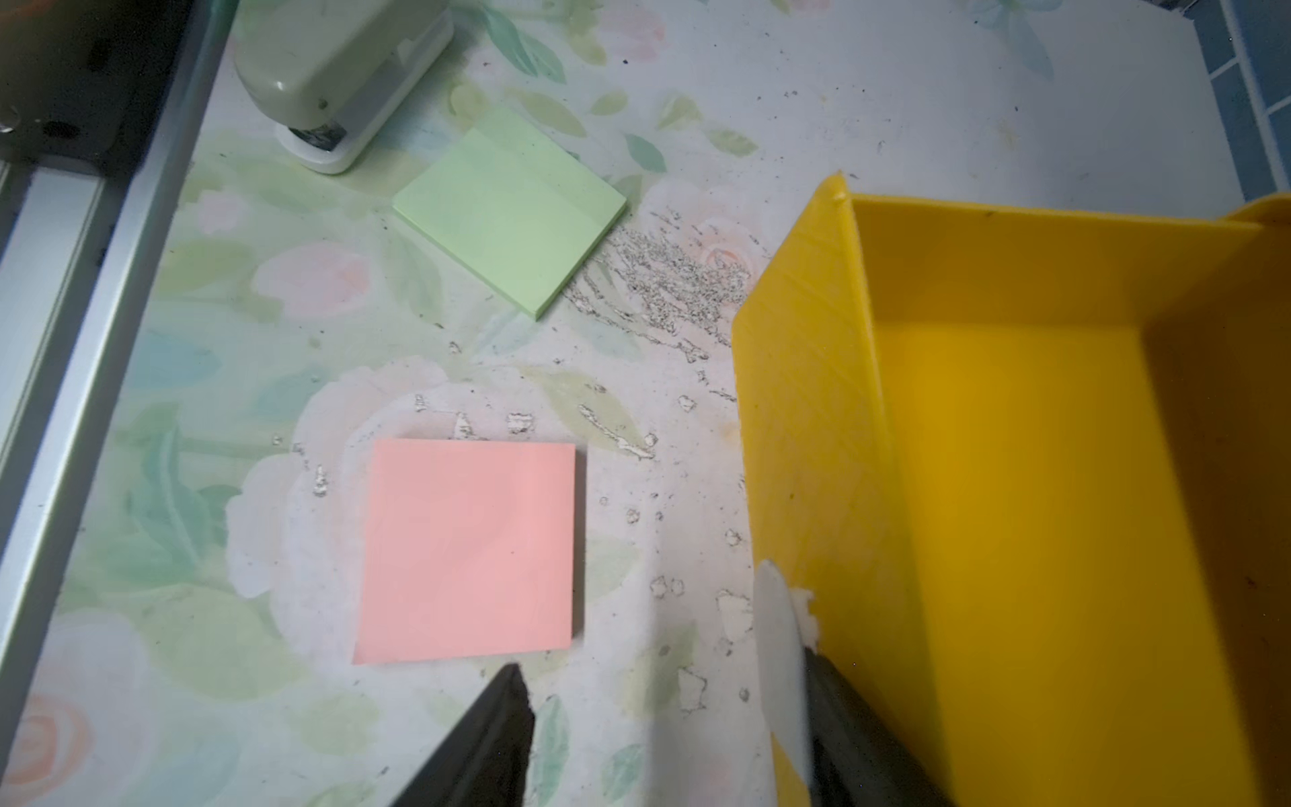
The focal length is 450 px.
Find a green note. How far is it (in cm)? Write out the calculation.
Position in the image: (508, 203)
Edge pixels: (445, 154), (582, 261)
Size in the image = sqrt((582 - 445)^2 + (261 - 154)^2) = 174 px
True size ≈ 8.1 cm
Depth = focal length * true size / size in the image = 450 * 8.1 / 174 = 20.9 cm
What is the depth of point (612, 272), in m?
0.231
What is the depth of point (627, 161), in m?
0.247
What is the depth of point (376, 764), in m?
0.166
